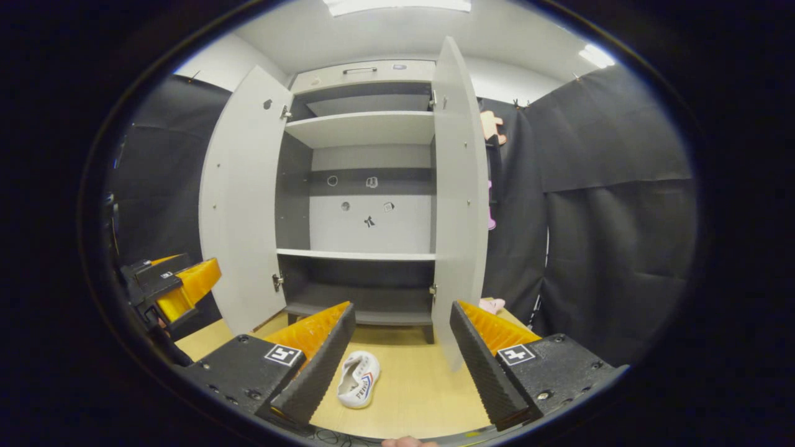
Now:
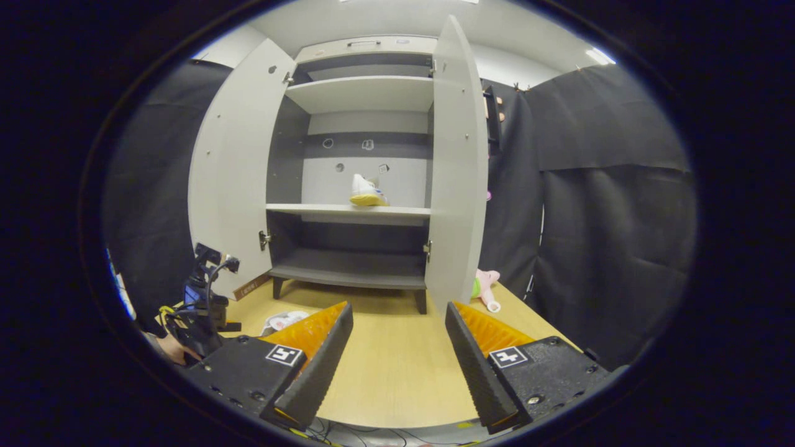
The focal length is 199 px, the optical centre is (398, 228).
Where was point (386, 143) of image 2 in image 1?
[390, 180]
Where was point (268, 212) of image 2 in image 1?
[279, 256]
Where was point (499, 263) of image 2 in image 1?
[504, 289]
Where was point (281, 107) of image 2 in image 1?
[282, 146]
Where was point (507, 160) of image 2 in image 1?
[510, 185]
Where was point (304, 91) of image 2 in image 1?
[303, 127]
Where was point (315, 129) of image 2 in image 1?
[319, 165]
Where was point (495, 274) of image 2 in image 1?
[501, 302]
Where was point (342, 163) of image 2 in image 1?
[348, 202]
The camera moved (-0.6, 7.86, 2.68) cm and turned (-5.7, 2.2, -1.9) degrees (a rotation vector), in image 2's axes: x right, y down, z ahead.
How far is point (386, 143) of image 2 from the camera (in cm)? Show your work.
In image 1: (390, 180)
Lens distortion: too large to triangulate
Depth ≈ 69.0 cm
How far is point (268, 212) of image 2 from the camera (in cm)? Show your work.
In image 1: (279, 256)
Lens distortion: too large to triangulate
Depth ≈ 49.5 cm
